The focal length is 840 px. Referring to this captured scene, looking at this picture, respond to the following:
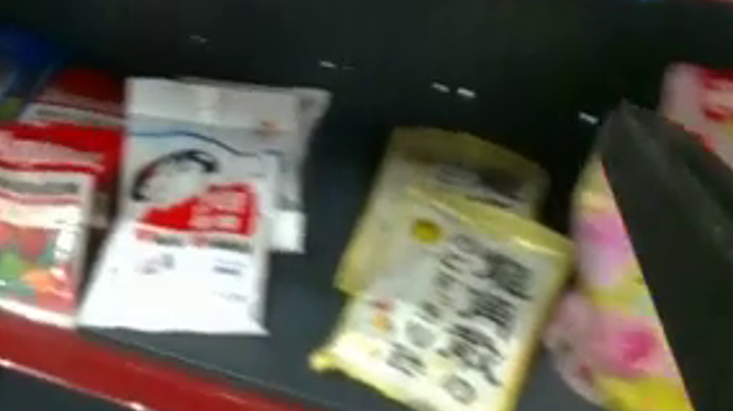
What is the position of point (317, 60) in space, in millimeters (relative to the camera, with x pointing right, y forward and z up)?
(-44, 761, 130)

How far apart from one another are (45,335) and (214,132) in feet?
0.703

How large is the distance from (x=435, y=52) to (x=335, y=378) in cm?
29.1

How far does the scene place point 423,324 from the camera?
0.629 m

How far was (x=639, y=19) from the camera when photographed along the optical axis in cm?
68.4

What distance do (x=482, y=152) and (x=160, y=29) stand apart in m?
0.311

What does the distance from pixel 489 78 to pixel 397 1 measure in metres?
0.106

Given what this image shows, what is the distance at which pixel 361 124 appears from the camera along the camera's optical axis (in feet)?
2.619

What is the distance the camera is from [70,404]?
0.996 metres

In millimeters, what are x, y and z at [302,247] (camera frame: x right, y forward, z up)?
(-52, 689, -34)

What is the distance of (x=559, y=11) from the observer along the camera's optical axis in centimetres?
69.2

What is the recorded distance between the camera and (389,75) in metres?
0.761

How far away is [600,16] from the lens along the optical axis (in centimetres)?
68.8

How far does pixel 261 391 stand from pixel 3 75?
1.247 feet

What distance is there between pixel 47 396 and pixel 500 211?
24.05 inches

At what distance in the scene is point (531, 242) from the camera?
0.700m

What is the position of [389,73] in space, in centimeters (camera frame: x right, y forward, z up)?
(1.9, 75.9, 11.6)

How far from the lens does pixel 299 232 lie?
2.296ft
